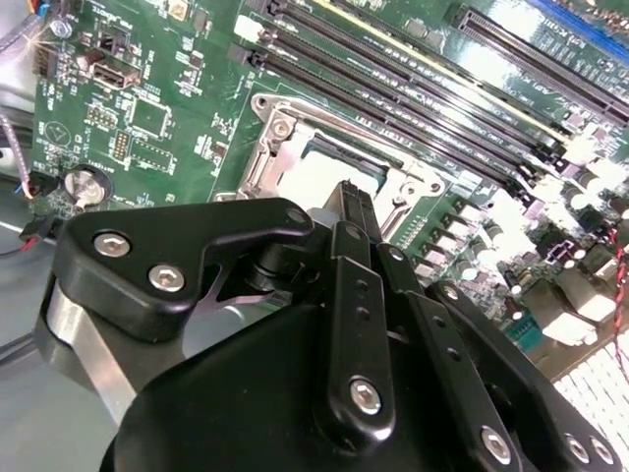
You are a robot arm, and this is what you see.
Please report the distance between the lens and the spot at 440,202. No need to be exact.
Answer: That's 20 cm.
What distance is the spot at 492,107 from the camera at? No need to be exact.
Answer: Close to 17 cm.
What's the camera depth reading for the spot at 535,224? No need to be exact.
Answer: It's about 21 cm away.
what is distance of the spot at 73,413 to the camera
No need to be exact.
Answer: 16 cm from the camera.
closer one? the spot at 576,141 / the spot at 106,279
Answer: The spot at 106,279 is closer.
